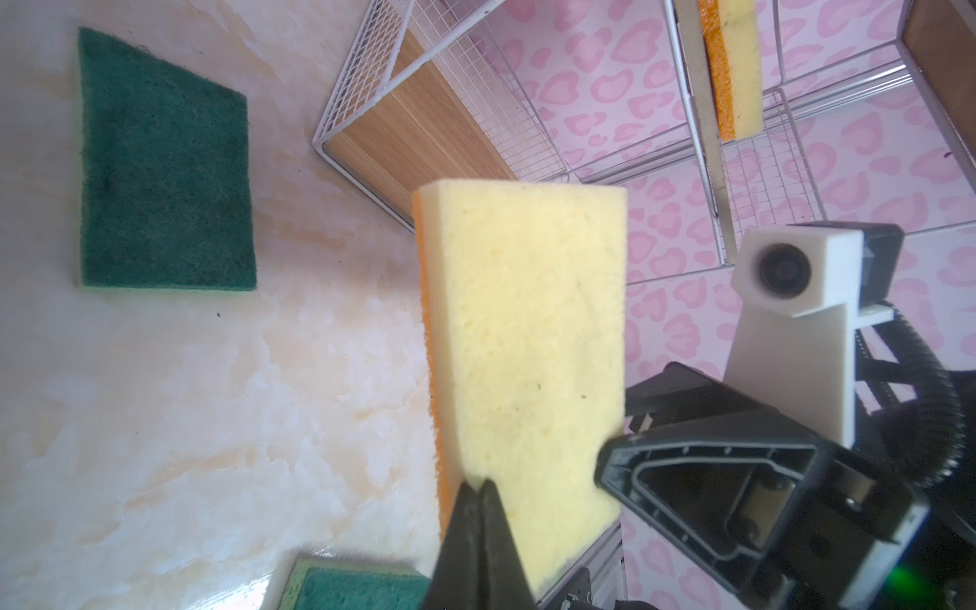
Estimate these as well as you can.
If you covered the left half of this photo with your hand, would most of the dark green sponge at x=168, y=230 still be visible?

No.

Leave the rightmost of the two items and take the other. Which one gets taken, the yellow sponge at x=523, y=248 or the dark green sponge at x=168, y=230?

The dark green sponge.

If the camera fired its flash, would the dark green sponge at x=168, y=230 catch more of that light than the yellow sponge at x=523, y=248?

No.

